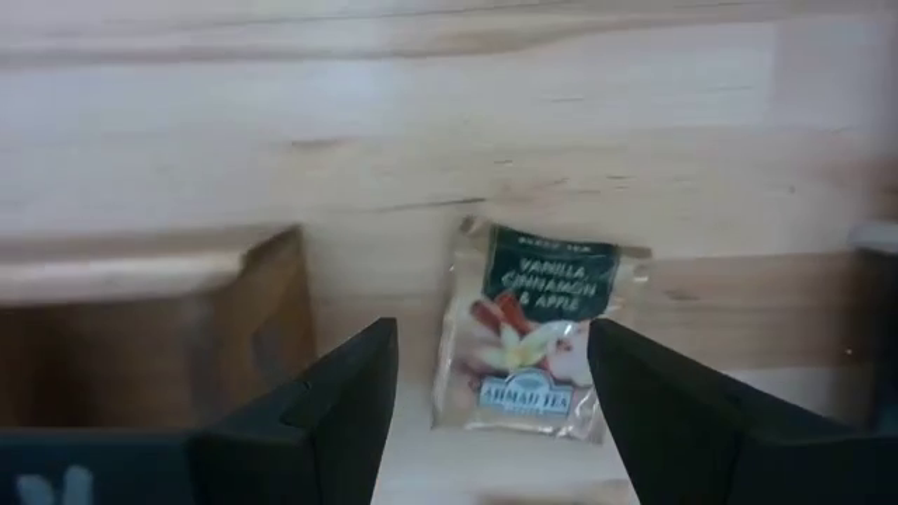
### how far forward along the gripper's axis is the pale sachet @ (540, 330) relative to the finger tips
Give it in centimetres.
Looks like 4.2 centimetres.

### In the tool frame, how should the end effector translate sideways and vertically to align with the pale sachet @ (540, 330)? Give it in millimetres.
Move 20 millimetres to the right and 23 millimetres down.

